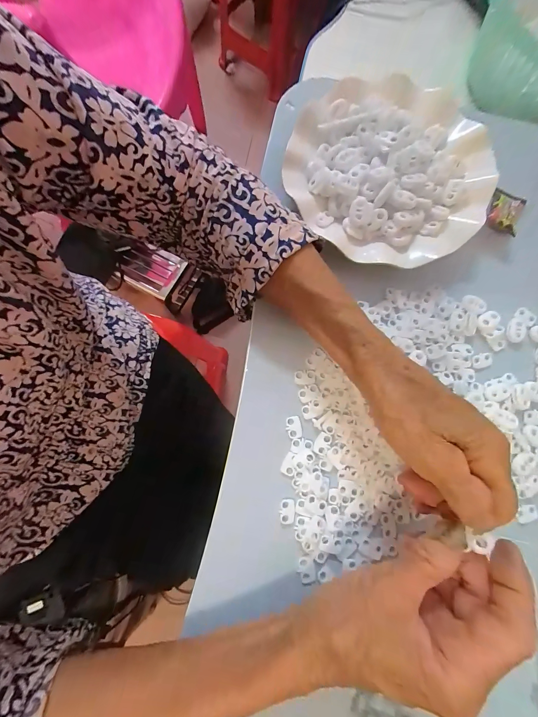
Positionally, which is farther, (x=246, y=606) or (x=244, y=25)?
(x=244, y=25)

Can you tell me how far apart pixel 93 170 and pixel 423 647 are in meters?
0.322

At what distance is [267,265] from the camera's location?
220mm

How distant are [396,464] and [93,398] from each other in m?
0.307

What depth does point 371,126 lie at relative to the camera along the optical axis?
274mm

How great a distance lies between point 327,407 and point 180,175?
0.214 m

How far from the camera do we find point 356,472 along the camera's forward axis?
0.240m

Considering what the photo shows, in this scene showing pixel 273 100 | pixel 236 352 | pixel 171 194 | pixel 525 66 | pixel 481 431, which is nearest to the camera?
pixel 481 431

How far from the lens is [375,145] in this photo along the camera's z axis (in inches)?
10.61

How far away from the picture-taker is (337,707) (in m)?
0.214

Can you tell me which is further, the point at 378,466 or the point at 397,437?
the point at 378,466

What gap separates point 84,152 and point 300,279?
0.150 metres

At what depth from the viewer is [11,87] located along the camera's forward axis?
5.50 inches

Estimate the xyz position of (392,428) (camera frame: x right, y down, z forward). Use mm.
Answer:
(74, 42, 176)

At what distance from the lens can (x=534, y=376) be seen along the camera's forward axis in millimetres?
262

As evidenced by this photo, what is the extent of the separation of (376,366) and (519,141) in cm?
27.6

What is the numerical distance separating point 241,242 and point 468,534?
24.5cm

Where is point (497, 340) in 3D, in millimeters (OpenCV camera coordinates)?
(206, -16, 265)

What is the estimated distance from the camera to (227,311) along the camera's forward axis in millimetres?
1012

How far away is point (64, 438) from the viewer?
299mm

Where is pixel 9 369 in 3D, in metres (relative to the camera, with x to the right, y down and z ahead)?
(-0.187, 0.008, 0.213)

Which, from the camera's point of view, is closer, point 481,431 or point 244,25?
point 481,431

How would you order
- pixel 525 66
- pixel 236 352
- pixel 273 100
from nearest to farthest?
pixel 525 66
pixel 236 352
pixel 273 100
